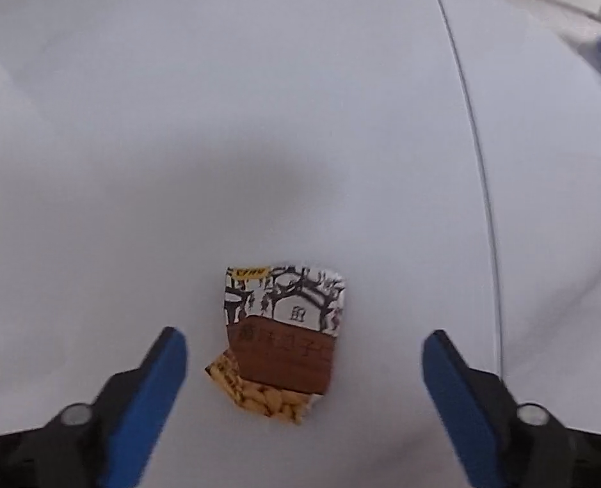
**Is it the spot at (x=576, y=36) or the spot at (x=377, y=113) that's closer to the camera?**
The spot at (x=377, y=113).

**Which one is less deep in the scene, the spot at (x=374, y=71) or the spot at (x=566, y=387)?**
The spot at (x=566, y=387).

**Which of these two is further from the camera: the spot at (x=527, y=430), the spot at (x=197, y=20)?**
The spot at (x=197, y=20).

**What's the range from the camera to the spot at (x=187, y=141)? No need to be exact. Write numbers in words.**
Twenty-one centimetres.

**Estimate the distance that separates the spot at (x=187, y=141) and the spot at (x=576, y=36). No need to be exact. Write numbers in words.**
One hundred ninety-three centimetres.

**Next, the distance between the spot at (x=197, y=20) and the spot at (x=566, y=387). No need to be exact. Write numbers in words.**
Thirty-four centimetres.

